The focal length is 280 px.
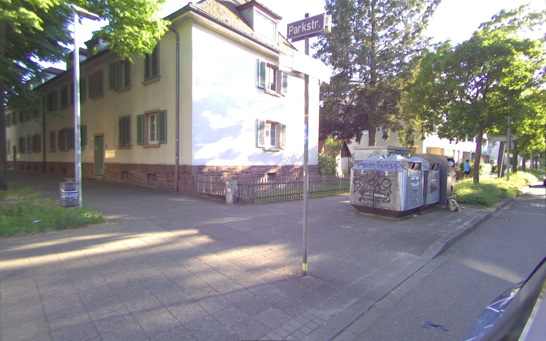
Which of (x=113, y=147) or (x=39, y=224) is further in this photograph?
(x=113, y=147)

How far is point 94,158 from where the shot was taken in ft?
53.5

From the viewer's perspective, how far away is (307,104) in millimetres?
3606

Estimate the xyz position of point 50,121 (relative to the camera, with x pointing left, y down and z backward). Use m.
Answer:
(16.67, -3.36, -21.47)

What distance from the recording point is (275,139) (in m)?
15.1

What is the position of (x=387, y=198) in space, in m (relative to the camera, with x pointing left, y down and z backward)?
(-3.03, 0.77, -7.23)

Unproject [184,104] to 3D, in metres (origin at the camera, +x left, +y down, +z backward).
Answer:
(3.33, -2.37, -11.01)

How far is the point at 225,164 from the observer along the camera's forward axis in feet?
39.4

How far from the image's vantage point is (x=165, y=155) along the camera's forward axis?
465 inches

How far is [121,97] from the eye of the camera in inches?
558

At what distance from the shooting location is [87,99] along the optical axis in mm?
16924

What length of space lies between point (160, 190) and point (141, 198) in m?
2.12

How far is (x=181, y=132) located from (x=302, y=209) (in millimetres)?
5878

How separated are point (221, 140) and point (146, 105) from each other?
157 inches

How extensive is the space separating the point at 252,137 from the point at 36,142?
72.3 feet

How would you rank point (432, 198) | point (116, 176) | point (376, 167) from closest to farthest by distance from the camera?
point (376, 167) < point (432, 198) < point (116, 176)

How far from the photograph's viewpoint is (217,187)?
9.91 meters

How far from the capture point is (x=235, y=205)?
850 cm

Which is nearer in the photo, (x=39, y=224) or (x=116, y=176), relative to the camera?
(x=39, y=224)

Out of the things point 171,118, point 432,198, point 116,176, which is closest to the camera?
point 432,198

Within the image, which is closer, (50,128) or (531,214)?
(531,214)

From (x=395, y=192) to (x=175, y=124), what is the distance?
8.55 metres

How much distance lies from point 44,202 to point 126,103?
7.31 m
